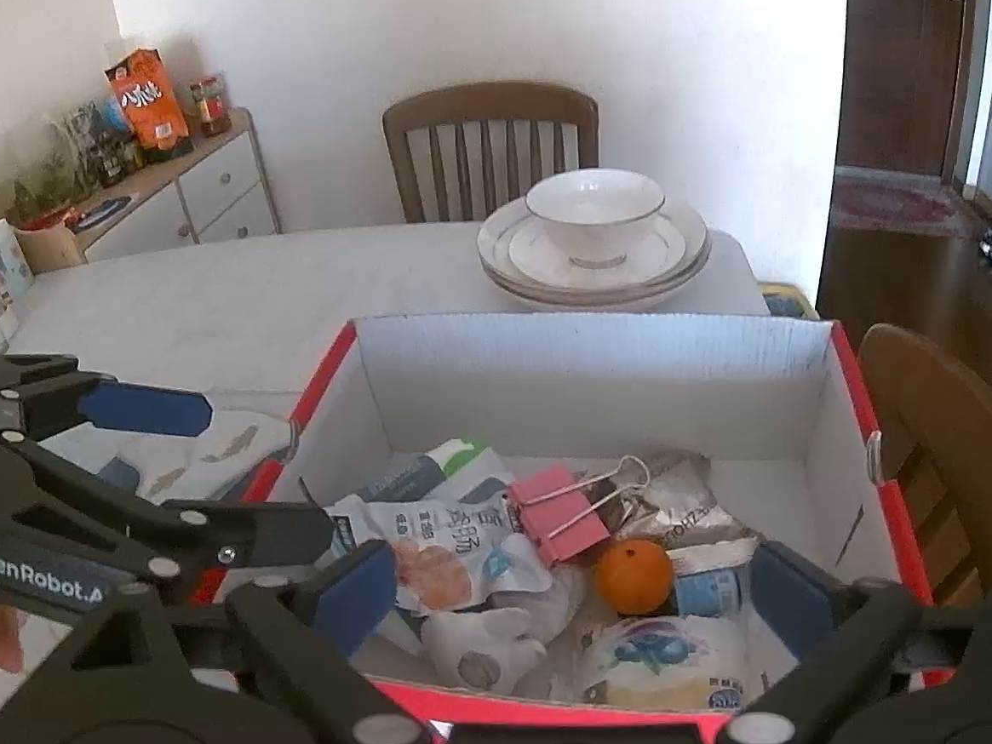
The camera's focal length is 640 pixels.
front-most of the orange ball, the bowl = the orange ball
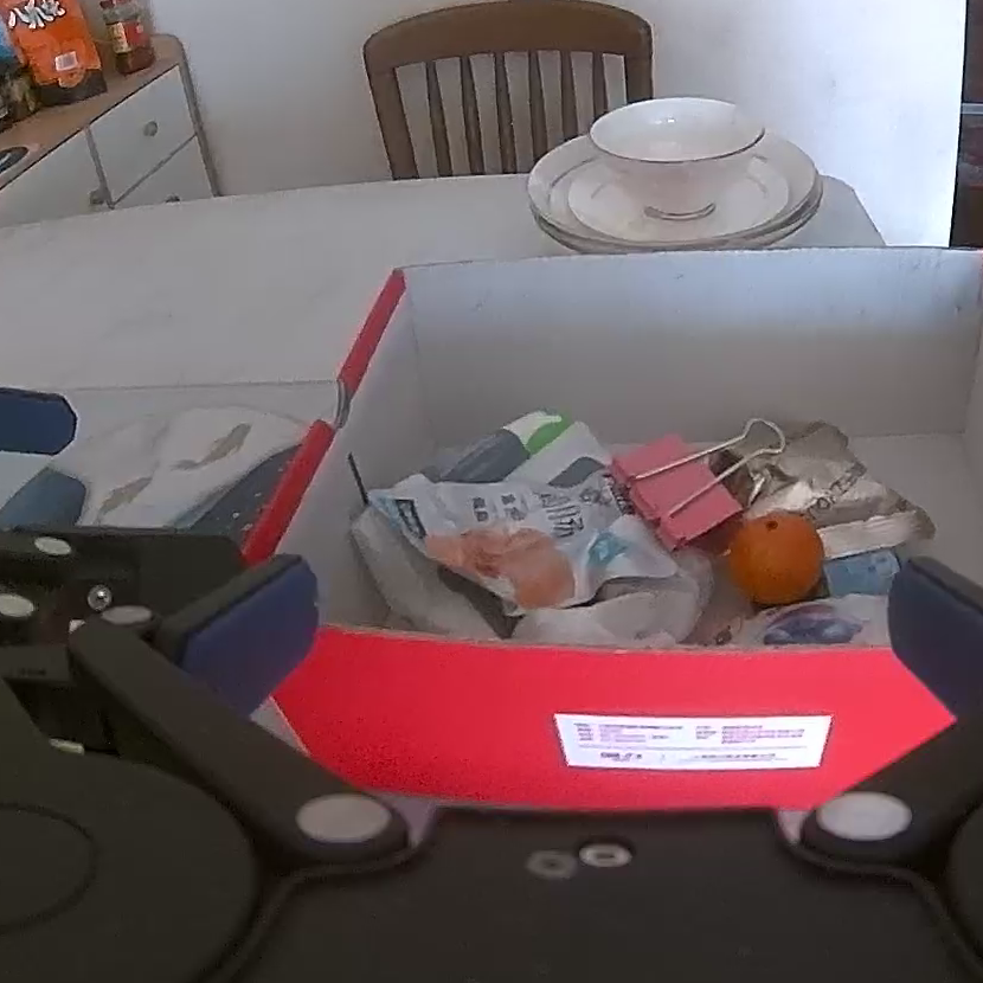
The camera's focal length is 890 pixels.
front-most of the bowl, the orange ball = the orange ball
